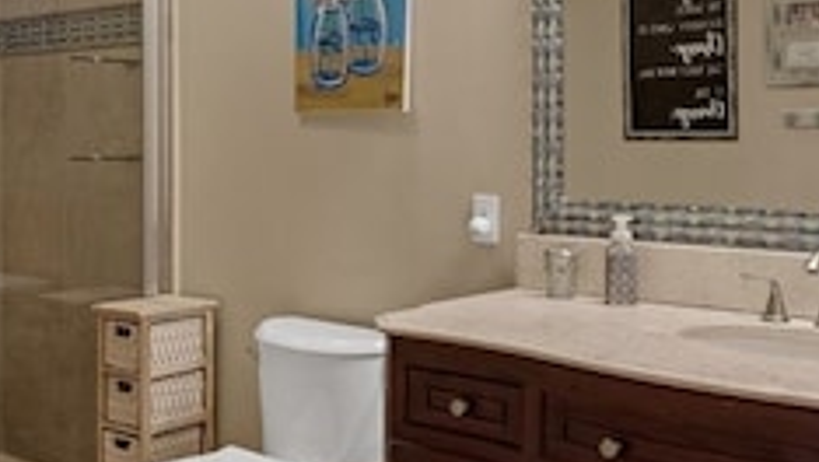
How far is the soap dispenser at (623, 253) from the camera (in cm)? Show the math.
Edges: (624, 212), (620, 306)
Physical size ≈ 21.1 cm
Size in the image = √((624 − 620)² + (306 − 212)²) = 94 px
Focal length ≈ 1030 px
Distance from the camera = focal length × physical size ÷ size in the image = 1030 × 21.1 ÷ 94 = 231.2 cm
